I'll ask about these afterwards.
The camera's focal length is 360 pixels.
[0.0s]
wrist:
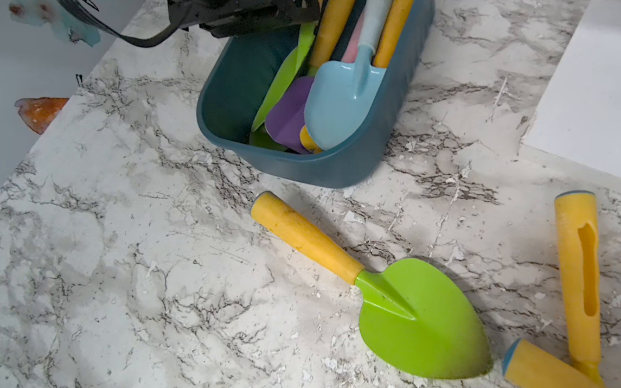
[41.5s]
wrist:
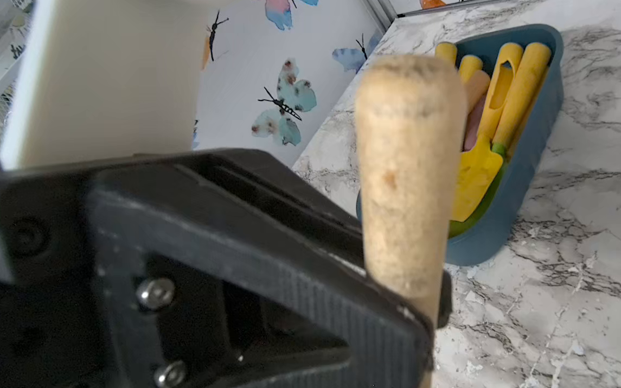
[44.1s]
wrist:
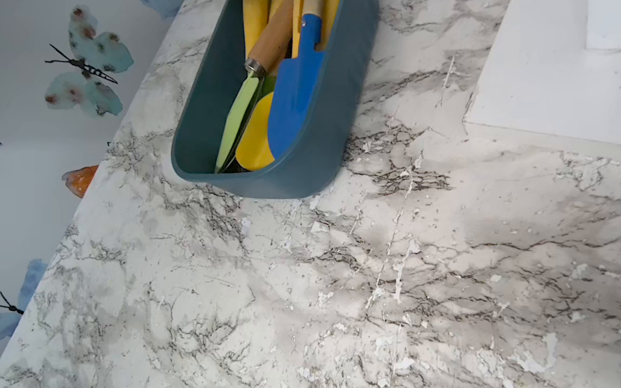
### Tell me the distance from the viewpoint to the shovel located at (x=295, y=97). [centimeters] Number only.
31.3

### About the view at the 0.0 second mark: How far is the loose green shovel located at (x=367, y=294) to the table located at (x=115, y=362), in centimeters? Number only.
23.1

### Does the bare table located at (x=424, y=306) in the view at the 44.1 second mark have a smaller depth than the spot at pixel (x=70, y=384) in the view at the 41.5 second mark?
no

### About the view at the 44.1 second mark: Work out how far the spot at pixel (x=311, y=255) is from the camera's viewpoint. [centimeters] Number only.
31.2

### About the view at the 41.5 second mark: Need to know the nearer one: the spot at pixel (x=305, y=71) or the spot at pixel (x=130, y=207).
spot at pixel (x=130, y=207)

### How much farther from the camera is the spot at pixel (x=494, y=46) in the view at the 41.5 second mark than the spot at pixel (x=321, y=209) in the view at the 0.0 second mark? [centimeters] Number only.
6.1

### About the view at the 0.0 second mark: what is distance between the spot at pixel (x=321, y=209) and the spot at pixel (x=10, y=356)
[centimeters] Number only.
32.5

